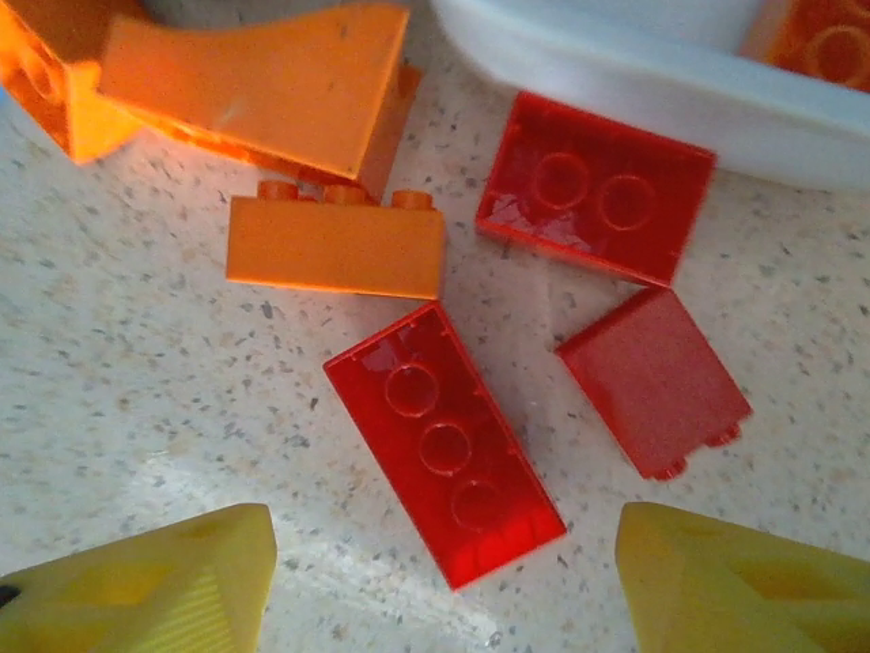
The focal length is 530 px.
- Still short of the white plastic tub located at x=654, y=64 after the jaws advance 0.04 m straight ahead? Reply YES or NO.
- NO.
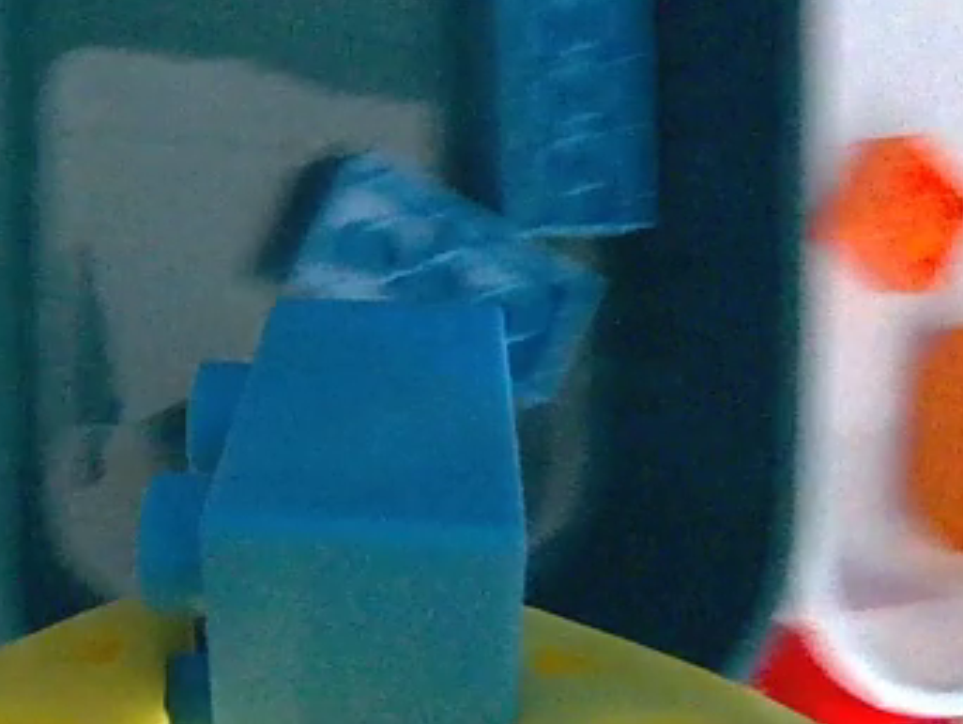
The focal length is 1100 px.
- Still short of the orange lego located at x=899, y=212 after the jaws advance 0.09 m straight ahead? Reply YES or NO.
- YES.
